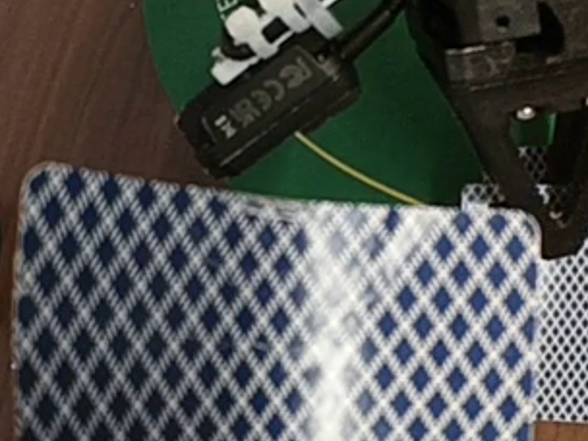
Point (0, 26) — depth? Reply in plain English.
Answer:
Its depth is about 15.7 inches.
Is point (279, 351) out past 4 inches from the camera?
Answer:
No
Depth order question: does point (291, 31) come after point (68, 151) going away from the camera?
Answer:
No
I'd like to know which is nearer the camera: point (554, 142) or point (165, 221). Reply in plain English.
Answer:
Point (165, 221) is in front.
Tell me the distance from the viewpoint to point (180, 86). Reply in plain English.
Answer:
I'd say 12.4 inches.
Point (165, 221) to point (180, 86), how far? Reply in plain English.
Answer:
About 10.3 inches apart.
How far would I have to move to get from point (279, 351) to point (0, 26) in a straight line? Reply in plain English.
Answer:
Around 16.2 inches.
